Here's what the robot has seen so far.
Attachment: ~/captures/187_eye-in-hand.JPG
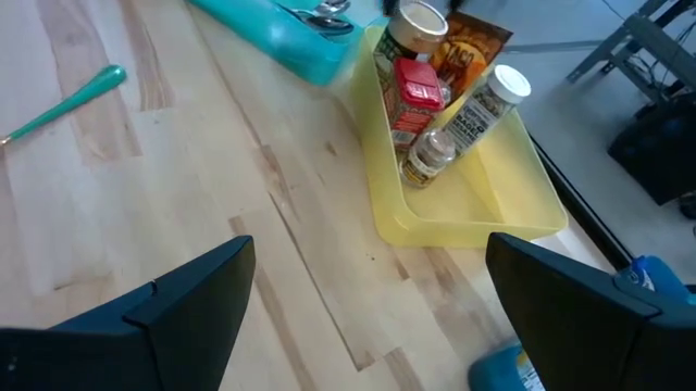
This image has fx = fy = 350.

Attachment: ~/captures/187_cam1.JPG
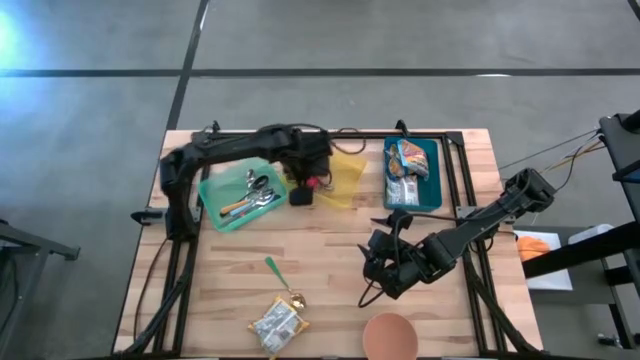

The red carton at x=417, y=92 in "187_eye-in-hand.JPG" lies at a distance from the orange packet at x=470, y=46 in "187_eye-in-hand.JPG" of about 4.8 inches.
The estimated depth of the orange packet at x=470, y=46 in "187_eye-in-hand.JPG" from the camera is 16.0 inches.
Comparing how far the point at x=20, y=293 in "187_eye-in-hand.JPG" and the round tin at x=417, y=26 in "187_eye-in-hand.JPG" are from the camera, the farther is the round tin at x=417, y=26 in "187_eye-in-hand.JPG".
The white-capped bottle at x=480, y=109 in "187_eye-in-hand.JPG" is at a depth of 15.3 inches.
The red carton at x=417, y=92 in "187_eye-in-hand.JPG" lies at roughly 13.5 inches from the camera.
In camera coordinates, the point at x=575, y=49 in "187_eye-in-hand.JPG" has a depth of 120.8 inches.
